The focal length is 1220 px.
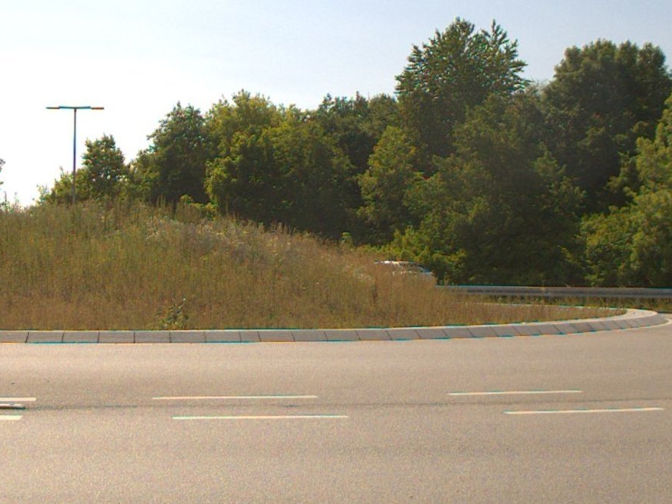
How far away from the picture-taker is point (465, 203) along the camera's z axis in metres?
56.3

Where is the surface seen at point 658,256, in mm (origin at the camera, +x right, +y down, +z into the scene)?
(12250, 161, 48081)

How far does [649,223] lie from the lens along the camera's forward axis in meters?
48.1

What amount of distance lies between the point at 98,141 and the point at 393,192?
72.0ft

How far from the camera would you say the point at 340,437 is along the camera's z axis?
9.15 meters

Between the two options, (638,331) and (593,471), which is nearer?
(593,471)

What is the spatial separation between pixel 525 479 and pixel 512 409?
3137 mm

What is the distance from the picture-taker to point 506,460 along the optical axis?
8.45 m

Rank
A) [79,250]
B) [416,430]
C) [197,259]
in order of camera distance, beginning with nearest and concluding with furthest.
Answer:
[416,430] < [197,259] < [79,250]

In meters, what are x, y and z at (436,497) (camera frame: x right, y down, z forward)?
(0.58, 1.37, 7.27)

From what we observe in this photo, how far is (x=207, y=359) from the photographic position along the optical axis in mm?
15025

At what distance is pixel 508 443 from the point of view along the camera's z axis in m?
9.17

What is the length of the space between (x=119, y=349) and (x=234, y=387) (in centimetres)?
434

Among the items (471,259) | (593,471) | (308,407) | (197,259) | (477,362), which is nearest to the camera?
(593,471)

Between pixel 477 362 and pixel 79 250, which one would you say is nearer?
pixel 477 362

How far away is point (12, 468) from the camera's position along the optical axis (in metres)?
7.54

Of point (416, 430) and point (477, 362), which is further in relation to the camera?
point (477, 362)

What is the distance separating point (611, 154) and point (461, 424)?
59.5m

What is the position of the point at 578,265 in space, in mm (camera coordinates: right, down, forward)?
(9808, 499, 50783)

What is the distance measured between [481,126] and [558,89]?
1527cm

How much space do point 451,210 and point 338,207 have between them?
16.1 metres

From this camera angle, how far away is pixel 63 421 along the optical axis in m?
9.64

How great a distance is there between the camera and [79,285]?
79.4 feet
